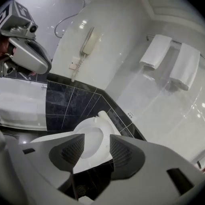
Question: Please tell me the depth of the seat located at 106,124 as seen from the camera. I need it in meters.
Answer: ~0.387 m

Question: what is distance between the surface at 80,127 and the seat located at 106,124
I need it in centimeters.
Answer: ~25.7 cm

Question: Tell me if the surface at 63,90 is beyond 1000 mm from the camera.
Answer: No

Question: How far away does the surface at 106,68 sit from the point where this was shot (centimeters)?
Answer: ~53.8 cm

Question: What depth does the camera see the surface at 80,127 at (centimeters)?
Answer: ~49.6 cm

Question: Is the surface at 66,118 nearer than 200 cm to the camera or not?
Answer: Yes

